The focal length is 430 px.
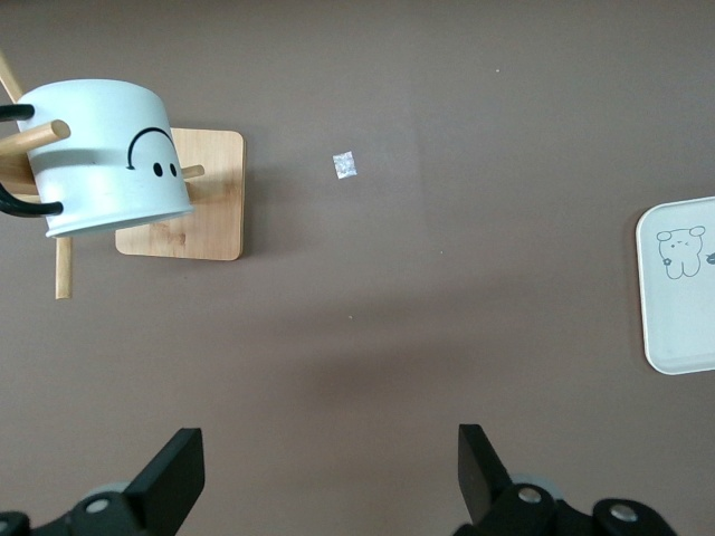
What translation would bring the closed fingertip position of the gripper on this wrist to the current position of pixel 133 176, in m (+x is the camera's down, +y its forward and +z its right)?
(-0.123, 0.108, -0.134)

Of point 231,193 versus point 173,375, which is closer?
point 231,193

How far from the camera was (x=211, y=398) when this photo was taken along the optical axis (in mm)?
579

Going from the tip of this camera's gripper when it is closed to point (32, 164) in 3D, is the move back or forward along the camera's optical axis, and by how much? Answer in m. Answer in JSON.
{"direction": "forward", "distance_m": 0.105}

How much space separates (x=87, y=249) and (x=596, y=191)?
0.65 metres

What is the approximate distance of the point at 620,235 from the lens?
1.770 feet

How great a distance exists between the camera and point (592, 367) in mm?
560

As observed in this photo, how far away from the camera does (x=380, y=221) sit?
0.55m

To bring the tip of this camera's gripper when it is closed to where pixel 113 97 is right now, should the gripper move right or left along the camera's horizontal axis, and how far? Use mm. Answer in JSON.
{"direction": "left", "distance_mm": 145}

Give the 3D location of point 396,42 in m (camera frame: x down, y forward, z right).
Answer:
(-0.278, 0.522, 0.042)

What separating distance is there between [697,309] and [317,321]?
19.07 inches

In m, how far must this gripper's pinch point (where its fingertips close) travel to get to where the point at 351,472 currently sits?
0.47

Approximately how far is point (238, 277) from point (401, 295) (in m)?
0.21

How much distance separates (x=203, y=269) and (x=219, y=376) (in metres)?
0.14

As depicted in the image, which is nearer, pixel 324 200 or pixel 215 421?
pixel 324 200

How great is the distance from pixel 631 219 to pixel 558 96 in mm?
178

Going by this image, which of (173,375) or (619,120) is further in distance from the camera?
(173,375)

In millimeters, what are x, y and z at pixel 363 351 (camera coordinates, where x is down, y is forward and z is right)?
(102, 566, 3)

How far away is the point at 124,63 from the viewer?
20.99 inches

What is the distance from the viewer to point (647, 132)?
0.53m

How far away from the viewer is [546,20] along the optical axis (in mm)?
514

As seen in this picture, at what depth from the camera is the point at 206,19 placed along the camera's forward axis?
0.53 m

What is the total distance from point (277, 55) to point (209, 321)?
13.63 inches

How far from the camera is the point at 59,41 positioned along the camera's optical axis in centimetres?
53.2

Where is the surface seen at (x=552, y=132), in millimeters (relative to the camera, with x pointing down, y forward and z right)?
(-172, 528, 235)
